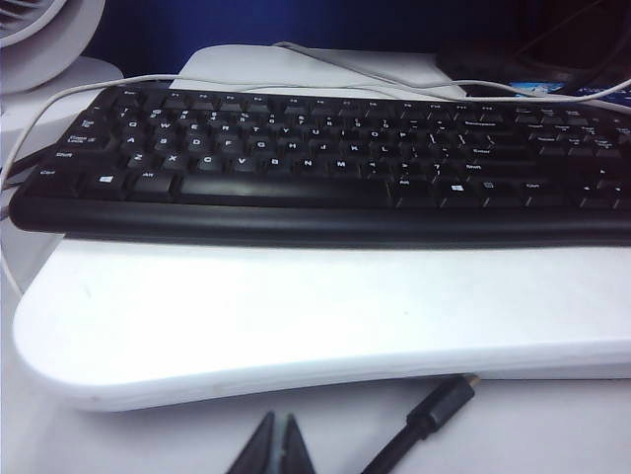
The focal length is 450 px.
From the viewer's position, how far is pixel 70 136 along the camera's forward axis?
0.25 m

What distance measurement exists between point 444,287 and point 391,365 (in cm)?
4.9

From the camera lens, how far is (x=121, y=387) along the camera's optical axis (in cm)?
16.1

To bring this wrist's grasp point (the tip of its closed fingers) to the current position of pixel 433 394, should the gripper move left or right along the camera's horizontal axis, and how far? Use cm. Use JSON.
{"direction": "right", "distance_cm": 5.9}

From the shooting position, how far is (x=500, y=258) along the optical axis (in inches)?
8.79

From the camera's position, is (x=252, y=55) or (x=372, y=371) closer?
(x=372, y=371)

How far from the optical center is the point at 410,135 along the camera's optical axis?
0.27 m

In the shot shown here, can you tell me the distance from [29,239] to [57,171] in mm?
77

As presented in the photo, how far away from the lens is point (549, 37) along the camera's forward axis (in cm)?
44.6

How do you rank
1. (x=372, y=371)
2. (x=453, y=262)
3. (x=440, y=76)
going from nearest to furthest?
(x=372, y=371) → (x=453, y=262) → (x=440, y=76)

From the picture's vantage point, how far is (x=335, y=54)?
51.0 cm

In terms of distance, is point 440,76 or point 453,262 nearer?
point 453,262

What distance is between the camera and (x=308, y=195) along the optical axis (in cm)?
22.6

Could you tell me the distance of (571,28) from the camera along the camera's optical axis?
0.43 m

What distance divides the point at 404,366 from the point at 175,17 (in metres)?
0.50

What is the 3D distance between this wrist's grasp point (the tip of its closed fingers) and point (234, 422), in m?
0.12

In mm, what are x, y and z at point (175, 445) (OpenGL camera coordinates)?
(-63, -88, -191)

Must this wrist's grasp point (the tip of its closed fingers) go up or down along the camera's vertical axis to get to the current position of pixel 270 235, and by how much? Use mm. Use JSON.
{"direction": "up", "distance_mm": 39}

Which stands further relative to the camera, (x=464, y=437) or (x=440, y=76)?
(x=440, y=76)

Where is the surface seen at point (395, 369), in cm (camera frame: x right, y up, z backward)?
(2.8, -5.2, -17.7)

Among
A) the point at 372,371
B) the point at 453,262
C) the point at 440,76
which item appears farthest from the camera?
the point at 440,76

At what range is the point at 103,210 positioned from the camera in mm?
213

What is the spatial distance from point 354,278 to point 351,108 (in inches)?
5.54

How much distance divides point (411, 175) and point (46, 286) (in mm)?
182

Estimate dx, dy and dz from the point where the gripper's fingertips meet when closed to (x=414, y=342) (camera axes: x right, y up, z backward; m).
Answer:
(0.046, -0.004, -0.085)

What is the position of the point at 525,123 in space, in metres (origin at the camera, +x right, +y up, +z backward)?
(0.132, 0.075, -0.295)

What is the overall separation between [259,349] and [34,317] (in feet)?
0.30
